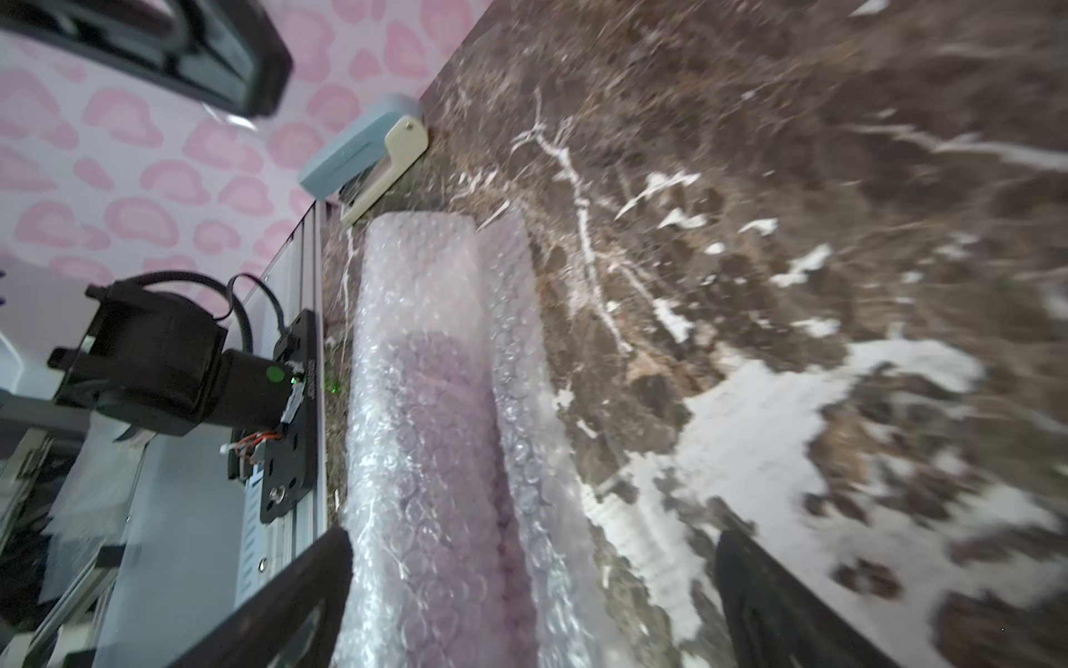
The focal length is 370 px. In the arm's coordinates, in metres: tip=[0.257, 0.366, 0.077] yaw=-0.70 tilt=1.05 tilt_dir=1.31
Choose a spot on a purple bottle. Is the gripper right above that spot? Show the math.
Purple bottle: at (450, 433)
Where the gripper would land: (638, 542)
Gap right in the picture ≈ -0.067 m
Gap up in the picture ≈ 0.039 m
Picture right, in the arm's axes = (cos(yaw), sin(yaw)) = (cos(-0.70), sin(-0.70)) = (0.765, -0.644)
Picture up, in the arm's axes = (-sin(yaw), cos(yaw)) = (0.644, 0.765)
Move = gap right · picture right + gap up · picture up = -0.067 · (0.765, -0.644) + 0.039 · (0.644, 0.765) = (-0.026, 0.073) m
Target = tip + move = (0.257, 0.366) + (-0.026, 0.073) = (0.231, 0.439) m
Length of the move = √((-0.026)² + 0.073²) = 0.077 m
Lined up (within 0.02 m)? 0.077 ≥ 0.02, so no
